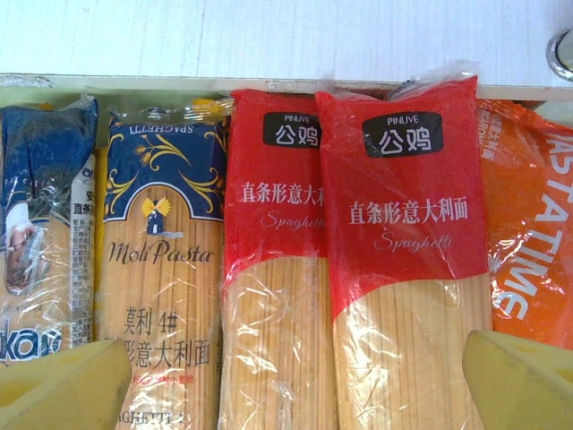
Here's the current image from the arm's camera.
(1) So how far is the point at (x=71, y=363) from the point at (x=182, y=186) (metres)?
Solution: 0.141 metres
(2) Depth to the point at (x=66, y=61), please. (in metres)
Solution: 0.210 metres
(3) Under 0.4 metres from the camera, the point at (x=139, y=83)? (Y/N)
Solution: Y
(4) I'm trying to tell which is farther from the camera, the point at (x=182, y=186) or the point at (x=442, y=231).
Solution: the point at (x=182, y=186)
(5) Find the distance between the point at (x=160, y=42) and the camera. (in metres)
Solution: 0.208 metres
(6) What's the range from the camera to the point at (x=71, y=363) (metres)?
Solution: 0.076 metres
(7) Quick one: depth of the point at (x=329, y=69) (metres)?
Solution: 0.199 metres
